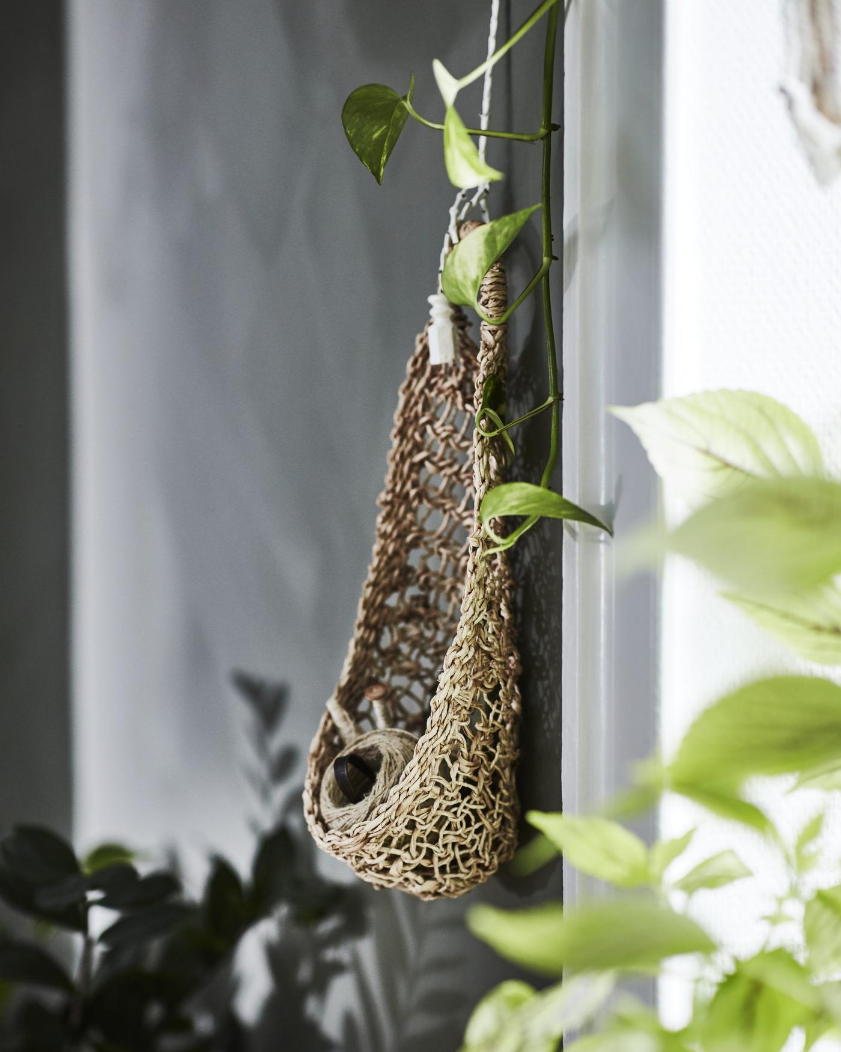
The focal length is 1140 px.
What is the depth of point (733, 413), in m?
0.307
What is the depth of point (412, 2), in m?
0.822
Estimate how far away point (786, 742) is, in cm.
28.9
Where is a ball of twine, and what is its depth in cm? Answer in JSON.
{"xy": [381, 761], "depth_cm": 76.6}
